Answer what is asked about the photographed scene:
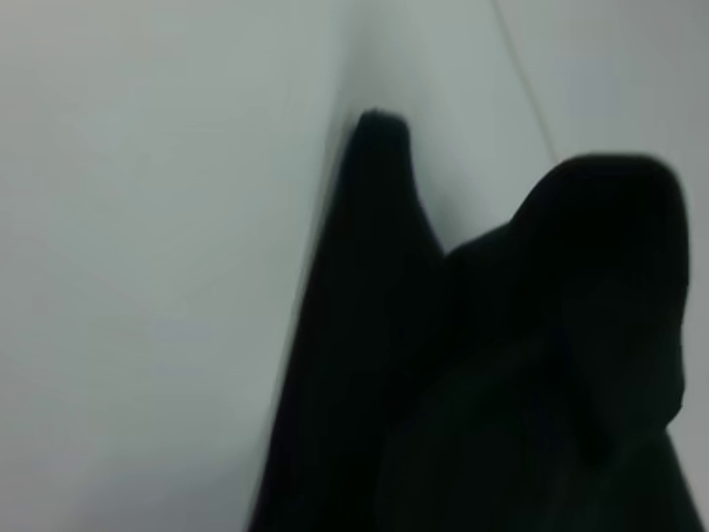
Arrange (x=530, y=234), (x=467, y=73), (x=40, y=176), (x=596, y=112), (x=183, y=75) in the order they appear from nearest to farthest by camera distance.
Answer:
(x=40, y=176) → (x=183, y=75) → (x=530, y=234) → (x=467, y=73) → (x=596, y=112)

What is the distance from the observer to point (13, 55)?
0.165 m

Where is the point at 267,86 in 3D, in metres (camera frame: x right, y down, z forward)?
(-0.018, -0.037, 0.234)

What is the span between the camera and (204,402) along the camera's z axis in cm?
19.6

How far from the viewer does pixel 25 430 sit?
155 millimetres

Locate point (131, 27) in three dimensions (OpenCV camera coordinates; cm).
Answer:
(-3.8, -4.1, 19.3)

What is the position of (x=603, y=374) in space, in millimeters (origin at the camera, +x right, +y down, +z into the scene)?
(58, 26, 275)

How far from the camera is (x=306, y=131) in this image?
247 millimetres

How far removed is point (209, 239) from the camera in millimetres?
205

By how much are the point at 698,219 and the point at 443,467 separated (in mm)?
451

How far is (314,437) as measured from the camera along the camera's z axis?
0.724 ft

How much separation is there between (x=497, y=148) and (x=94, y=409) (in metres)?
0.219

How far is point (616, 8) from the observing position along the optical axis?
543 mm

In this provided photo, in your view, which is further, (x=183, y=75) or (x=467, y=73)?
(x=467, y=73)

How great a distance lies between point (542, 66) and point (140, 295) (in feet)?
0.881

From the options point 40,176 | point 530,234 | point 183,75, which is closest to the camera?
point 40,176

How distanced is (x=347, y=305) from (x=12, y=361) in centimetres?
9.9

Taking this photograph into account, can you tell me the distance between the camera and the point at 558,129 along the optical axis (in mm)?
429

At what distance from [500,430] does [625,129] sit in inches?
11.84

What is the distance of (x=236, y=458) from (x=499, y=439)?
77 mm

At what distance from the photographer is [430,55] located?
0.322 m

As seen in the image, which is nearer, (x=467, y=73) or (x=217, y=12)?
(x=217, y=12)

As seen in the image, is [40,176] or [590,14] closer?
[40,176]
